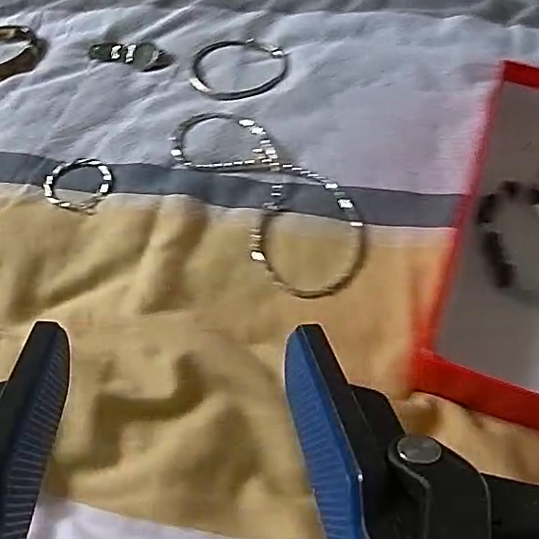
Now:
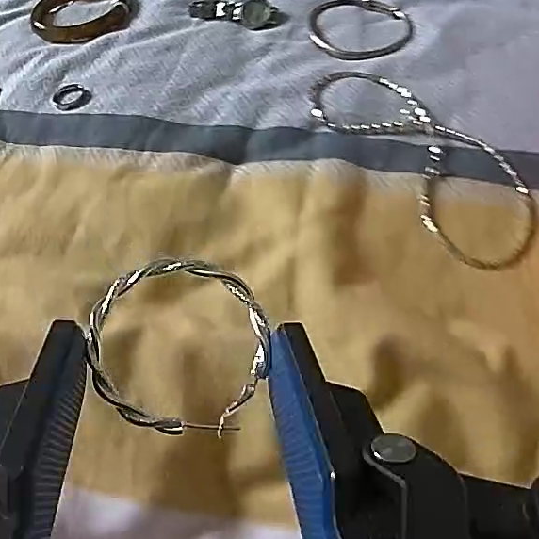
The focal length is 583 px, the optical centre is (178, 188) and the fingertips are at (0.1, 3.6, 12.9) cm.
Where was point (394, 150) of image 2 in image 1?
[240, 186]
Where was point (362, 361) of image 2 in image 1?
[167, 373]
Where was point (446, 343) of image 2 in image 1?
[246, 362]
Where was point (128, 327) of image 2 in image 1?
out of view
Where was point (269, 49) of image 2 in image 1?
[152, 90]
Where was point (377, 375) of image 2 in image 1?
[180, 386]
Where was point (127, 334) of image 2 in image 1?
out of view
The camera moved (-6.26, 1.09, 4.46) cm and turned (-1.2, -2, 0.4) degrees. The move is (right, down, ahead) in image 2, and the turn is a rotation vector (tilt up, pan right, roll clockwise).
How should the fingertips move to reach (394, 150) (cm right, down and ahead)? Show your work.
Same point in image 1: (240, 186)
Lens distortion: too large to triangulate
Depth ≈ 27.7 cm
Right of the camera ≈ 10.8 cm
Down from the camera ≈ -1.9 cm
From the fingertips = (right, down, depth) − fingertips = (10.8, -1.9, 27.7) − (0.1, 3.6, 12.9) = (10.7, -5.5, 14.8) cm
Between the fingers? no
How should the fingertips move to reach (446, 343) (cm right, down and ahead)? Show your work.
Same point in image 1: (246, 362)
Lens distortion: too large to triangulate
Depth ≈ 19.5 cm
Right of the camera ≈ 10.0 cm
Down from the camera ≈ 5.8 cm
From the fingertips = (right, down, depth) − fingertips = (10.0, 5.8, 19.5) − (0.1, 3.6, 12.9) = (9.9, 2.2, 6.6) cm
Between the fingers? no
